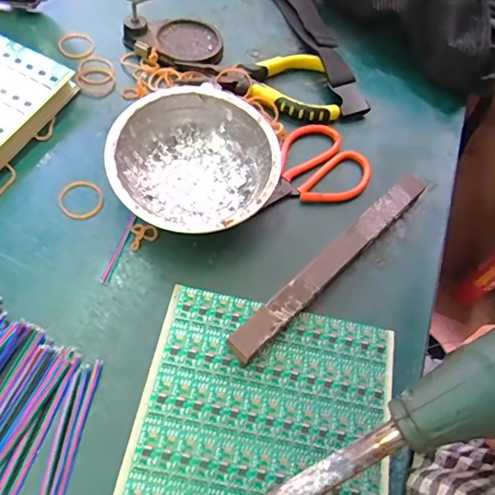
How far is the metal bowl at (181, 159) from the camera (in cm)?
38.2
